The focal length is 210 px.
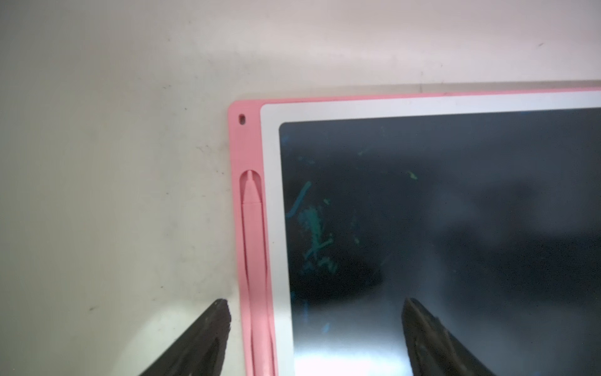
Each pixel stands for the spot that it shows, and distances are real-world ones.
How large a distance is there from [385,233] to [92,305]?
0.143 m

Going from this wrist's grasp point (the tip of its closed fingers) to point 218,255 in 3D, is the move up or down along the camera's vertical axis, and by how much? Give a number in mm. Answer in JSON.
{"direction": "up", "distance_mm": 19}

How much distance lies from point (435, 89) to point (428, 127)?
0.073 feet

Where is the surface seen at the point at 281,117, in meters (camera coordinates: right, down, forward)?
(-0.013, -0.030, 0.096)

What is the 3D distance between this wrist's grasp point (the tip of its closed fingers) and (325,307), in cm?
1.0

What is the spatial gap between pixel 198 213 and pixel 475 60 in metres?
0.159

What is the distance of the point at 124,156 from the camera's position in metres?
0.098

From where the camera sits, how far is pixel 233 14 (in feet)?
0.323

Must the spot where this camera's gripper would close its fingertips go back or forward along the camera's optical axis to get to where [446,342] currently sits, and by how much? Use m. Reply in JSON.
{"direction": "back", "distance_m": 0.026}

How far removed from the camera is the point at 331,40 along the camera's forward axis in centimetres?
10.2

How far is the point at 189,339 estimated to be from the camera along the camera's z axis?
7.1cm

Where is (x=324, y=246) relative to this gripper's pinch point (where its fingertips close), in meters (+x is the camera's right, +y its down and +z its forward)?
(0.007, -0.024, 0.006)

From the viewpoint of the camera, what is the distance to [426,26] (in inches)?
4.20

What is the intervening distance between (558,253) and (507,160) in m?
0.056

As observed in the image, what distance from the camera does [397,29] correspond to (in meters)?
0.105

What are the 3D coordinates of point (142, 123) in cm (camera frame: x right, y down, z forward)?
(-7.8, -2.8, 9.8)

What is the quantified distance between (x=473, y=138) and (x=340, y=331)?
11.0 cm

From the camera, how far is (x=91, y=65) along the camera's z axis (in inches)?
3.78

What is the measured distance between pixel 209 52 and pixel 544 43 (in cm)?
17.6

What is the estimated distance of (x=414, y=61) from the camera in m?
0.107

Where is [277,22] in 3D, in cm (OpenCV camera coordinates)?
(-1.5, -7.3, 10.0)

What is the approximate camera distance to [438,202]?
0.343 ft
